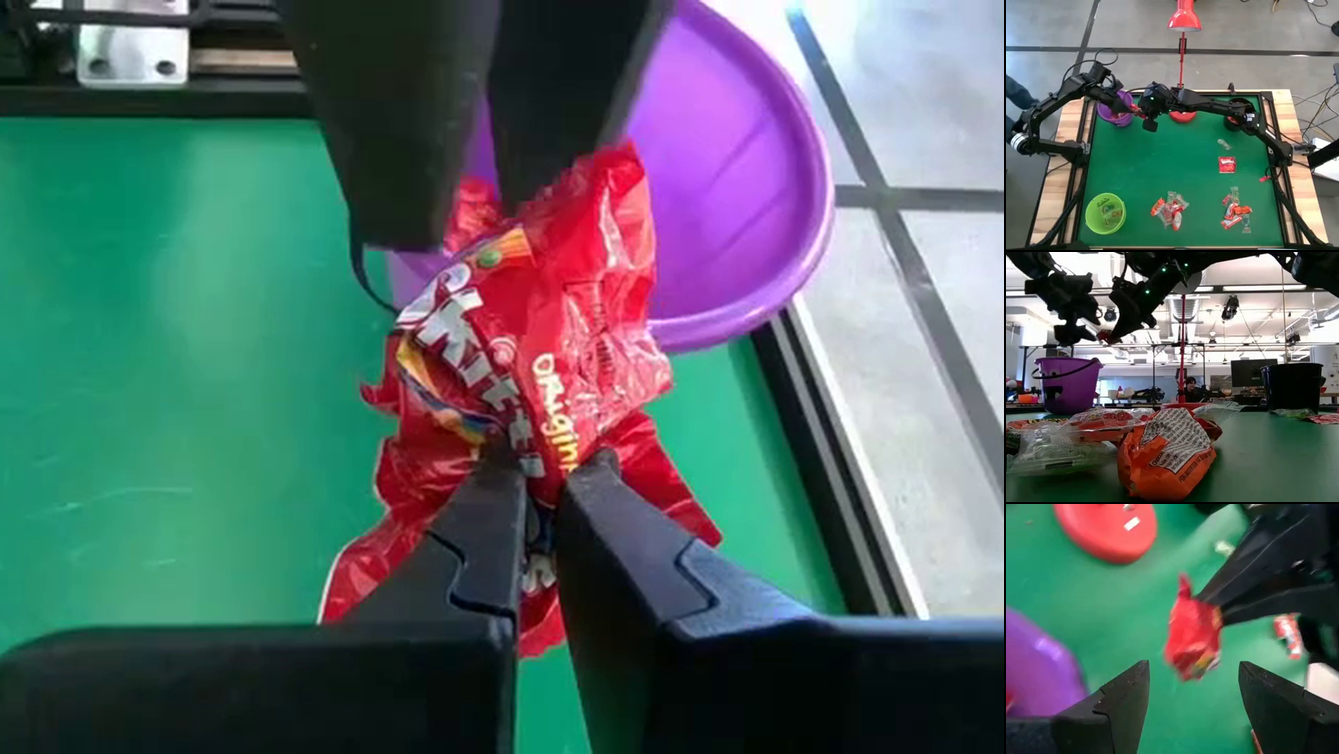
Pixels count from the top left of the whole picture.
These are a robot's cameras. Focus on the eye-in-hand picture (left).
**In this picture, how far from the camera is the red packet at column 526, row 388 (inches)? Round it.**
From the viewpoint of this photo, the red packet at column 526, row 388 is 4 inches away.

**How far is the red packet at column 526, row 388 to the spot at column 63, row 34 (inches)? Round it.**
A string stretched from the red packet at column 526, row 388 to the spot at column 63, row 34 would measure 14 inches.

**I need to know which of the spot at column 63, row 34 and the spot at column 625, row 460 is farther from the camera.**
Measured from the camera, the farther of the spot at column 63, row 34 and the spot at column 625, row 460 is the spot at column 63, row 34.

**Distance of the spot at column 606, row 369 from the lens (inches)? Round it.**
Seen from the camera, the spot at column 606, row 369 lies at a depth of 4 inches.

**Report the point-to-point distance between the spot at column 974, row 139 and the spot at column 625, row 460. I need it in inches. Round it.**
The distance of the spot at column 974, row 139 from the spot at column 625, row 460 is about 91 inches.

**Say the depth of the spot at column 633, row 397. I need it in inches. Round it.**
Along the camera's viewing axis, the spot at column 633, row 397 is 4 inches out.

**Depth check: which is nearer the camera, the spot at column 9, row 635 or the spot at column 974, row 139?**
Checking the spot at column 9, row 635 against the spot at column 974, row 139, the one with less depth is the spot at column 9, row 635.

